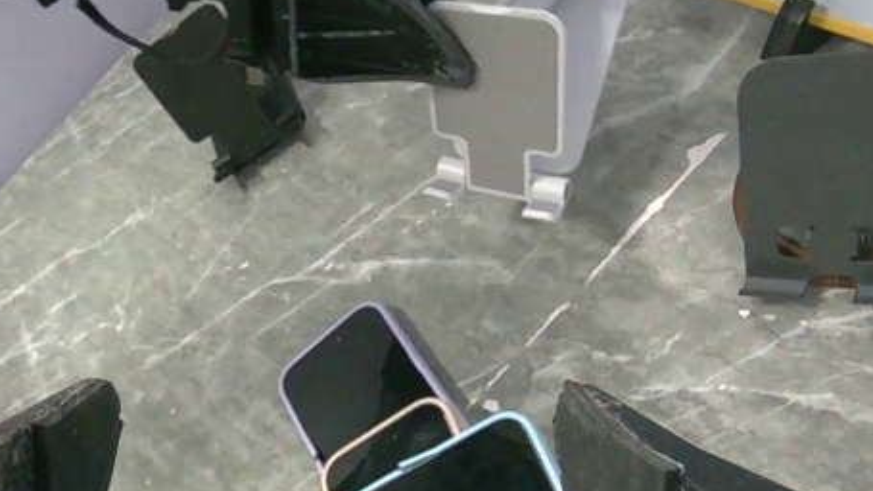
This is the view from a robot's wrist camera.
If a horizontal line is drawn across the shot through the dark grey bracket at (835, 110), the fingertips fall below it.
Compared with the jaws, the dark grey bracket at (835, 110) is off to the right.
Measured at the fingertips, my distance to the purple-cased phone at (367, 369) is 11.3 inches.
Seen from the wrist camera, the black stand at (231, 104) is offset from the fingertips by 3.4 inches left.
